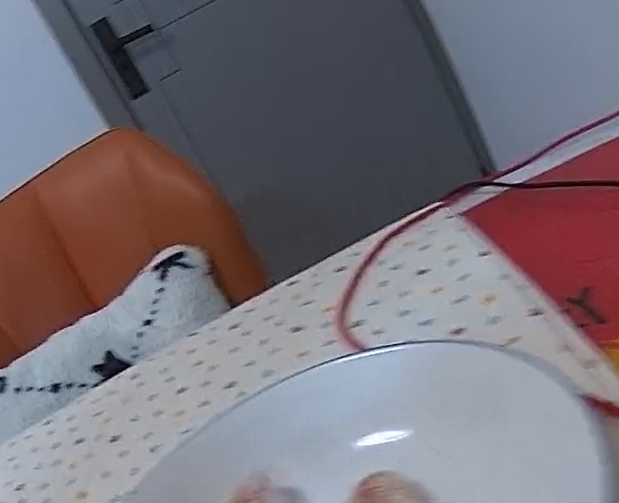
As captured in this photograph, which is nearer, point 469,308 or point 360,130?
point 469,308

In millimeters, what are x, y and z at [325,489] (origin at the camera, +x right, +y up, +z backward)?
(7, -99, -280)

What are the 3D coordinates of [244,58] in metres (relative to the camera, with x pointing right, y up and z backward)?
(-0.169, 0.520, -1.812)

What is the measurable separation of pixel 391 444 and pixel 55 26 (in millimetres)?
1729

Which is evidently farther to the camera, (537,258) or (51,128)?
(51,128)

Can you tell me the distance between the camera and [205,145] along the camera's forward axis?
1.859 m

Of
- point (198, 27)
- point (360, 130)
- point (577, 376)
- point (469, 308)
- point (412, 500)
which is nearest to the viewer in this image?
point (412, 500)

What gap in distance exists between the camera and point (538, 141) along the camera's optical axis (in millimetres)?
1581

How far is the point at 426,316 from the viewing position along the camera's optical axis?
39.1 cm

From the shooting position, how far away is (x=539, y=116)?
1508 mm

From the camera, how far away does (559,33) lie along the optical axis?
3.963 ft

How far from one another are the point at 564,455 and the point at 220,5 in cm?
174.6

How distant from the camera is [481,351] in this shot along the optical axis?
262 millimetres

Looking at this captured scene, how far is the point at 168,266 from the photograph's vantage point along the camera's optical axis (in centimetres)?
88.7

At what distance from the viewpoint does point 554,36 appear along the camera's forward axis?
1231 millimetres

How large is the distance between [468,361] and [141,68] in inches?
65.98

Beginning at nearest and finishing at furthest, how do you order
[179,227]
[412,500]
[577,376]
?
[412,500]
[577,376]
[179,227]

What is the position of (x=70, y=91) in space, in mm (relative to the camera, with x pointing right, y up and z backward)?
(-629, 448, -1767)

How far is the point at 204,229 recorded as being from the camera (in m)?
0.899

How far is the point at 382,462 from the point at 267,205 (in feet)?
5.506

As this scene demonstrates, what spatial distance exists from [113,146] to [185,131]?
35.16 inches

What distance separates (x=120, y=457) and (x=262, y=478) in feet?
0.565

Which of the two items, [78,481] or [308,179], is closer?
[78,481]
